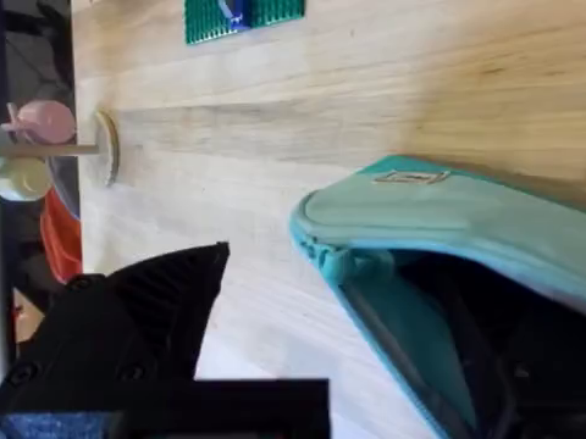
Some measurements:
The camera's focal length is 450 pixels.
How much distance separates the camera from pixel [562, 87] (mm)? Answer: 199mm
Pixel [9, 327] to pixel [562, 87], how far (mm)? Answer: 2143mm
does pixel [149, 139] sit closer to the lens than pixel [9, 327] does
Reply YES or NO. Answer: YES
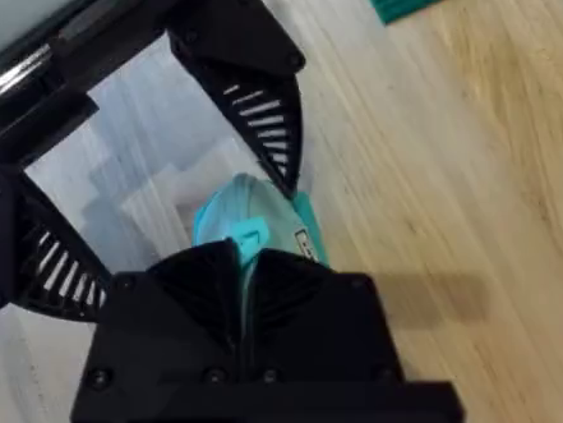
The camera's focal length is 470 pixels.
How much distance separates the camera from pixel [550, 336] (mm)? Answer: 320mm
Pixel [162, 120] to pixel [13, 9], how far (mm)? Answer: 184mm
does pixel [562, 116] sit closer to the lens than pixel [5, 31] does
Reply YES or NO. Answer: NO
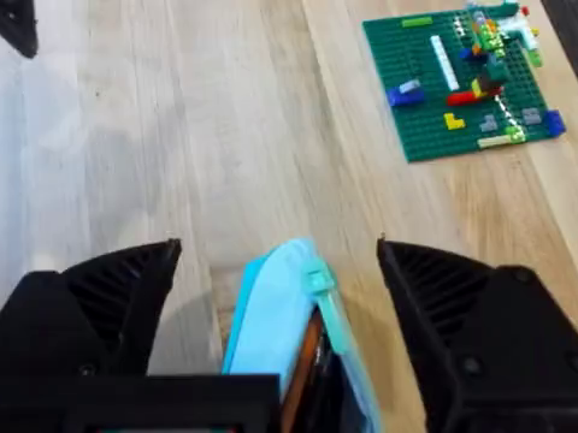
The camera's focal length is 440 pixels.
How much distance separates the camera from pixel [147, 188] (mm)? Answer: 375mm
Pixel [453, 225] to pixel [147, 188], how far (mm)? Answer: 272mm
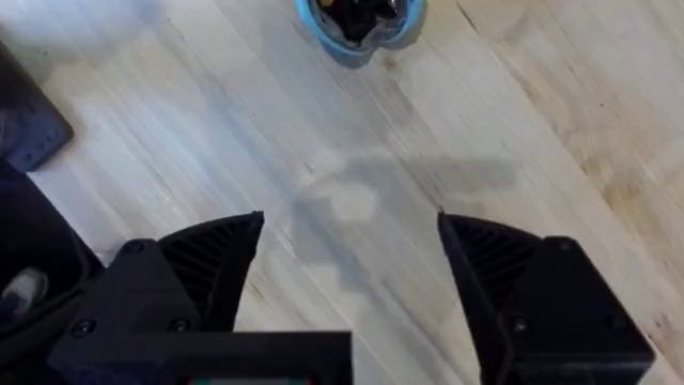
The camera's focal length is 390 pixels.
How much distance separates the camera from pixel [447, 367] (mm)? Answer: 410mm
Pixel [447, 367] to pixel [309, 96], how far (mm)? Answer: 314mm
